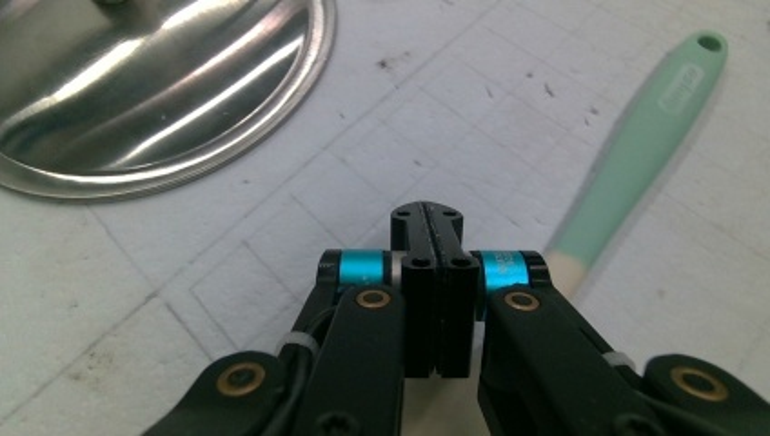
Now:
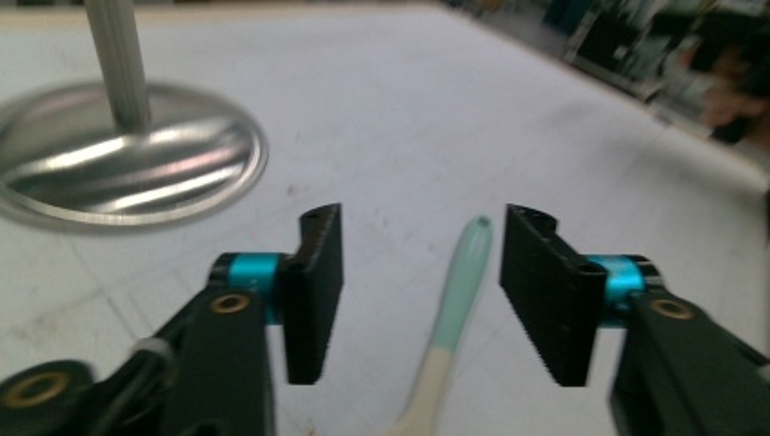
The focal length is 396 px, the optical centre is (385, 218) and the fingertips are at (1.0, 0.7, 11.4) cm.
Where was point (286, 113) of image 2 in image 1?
out of view
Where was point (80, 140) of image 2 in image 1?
[67, 62]
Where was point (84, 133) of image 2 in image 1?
[68, 47]
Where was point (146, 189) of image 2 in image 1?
[175, 117]
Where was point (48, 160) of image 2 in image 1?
[33, 105]
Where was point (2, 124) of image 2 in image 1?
out of view
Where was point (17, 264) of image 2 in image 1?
[46, 266]
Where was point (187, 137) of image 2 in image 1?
[209, 10]
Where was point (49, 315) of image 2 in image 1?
[101, 341]
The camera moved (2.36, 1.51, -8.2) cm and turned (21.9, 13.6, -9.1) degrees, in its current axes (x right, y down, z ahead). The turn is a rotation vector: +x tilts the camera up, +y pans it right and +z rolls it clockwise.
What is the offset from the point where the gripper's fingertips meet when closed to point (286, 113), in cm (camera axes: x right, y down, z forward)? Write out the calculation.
In image 1: out of view, so can't triangulate
Estimated depth ≈ 30.0 cm
Right of the camera = (x − centre x) × depth ÷ focal length = (286 − 385) × 30.0 ÷ 396 = -7.5 cm
Down from the camera = (y − centre y) × depth ÷ focal length = (113 − 218) × 30.0 ÷ 396 = -8.0 cm
From the fingertips = (right, down, depth) − fingertips = (-7.5, -8.0, 30.0) − (1.0, 0.7, 11.4) = (-8.5, -8.7, 18.6) cm
Would closing now pinch that exact spot? no
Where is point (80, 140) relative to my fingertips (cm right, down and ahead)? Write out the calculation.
In image 1: (67, 62)
Lens distortion: small
With the camera's turn undone = (67, 62) rotated by (-21.9, -13.6, 9.1) degrees = (-52, 143)
Parallax in x = -52 − 80 = -132 px
Pixels from centre = -52 − 385 = -437 px
Depth = (focal length × move right − pixels from centre × move ahead) ÷ parallax = (396 × 2.36 − (-437) × (-8.2)) ÷ (-132) = (934.56 − 3583.4) ÷ (-132) = -2648.84 ÷ (-132) = 20.1 cm
Right of the camera ≈ -15.7 cm
Down from the camera ≈ -4.0 cm
From the fingertips = (right, down, depth) − fingertips = (-15.7, -4.0, 20.1) − (1.0, 0.7, 11.4) = (-16.7, -4.7, 8.7) cm
Would closing now pinch that exact spot? no
